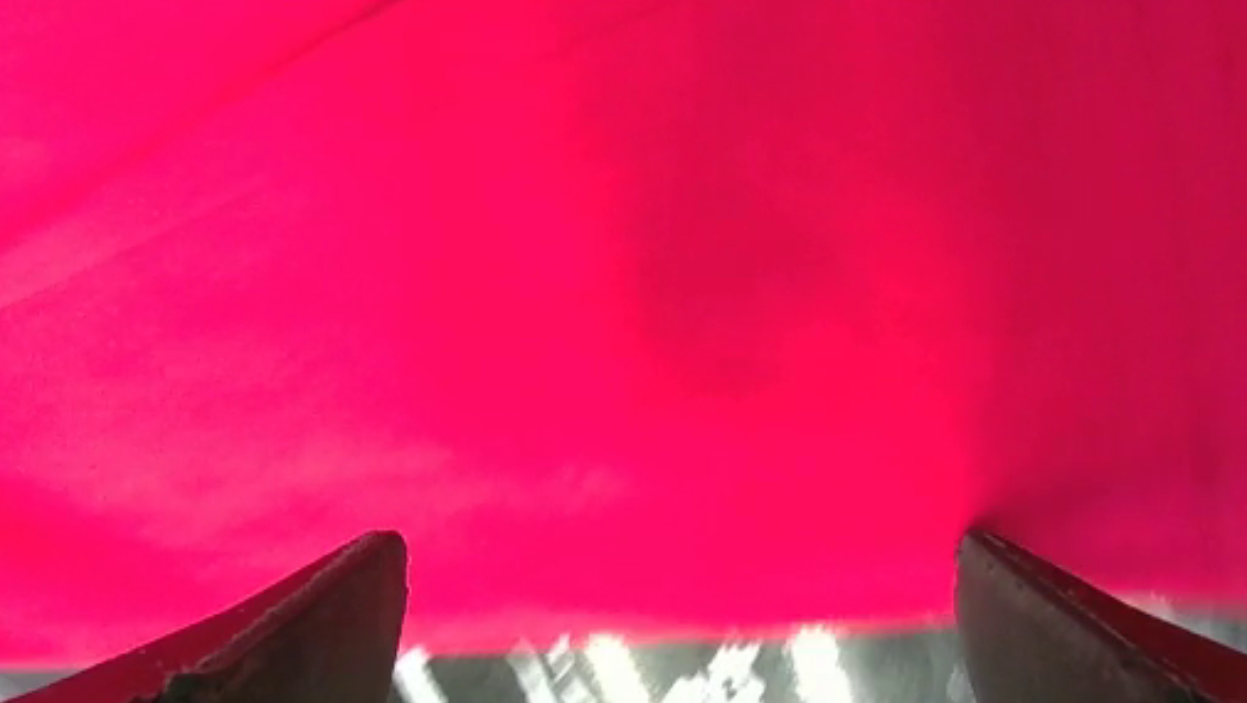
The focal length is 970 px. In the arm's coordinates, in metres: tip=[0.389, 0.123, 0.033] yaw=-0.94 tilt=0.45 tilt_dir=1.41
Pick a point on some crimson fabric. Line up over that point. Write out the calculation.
Crimson fabric: pixel (669, 220)
Spot straight below the gripper: (721, 470)
Offset right in the image ≈ -0.009 m
Offset up in the image ≈ 0.045 m
Image right, in the arm's axes = (cos(yaw), sin(yaw)) = (cos(-0.94), sin(-0.94)) = (0.590, -0.808)
Image up, in the arm's axes = (-sin(yaw), cos(yaw)) = (0.808, 0.590)
Move = offset right × image right + offset up × image up = -0.009 × (0.590, -0.808) + 0.045 × (0.808, 0.590) = (0.031, 0.034) m
Goal = tip + move = (0.389, 0.123) + (0.031, 0.034) = (0.420, 0.157) m
Length of the move = √(0.031² + 0.034²) = 0.046 m
Lined up to begin with (within 0.02 m)? 0.046 ≥ 0.02, so no
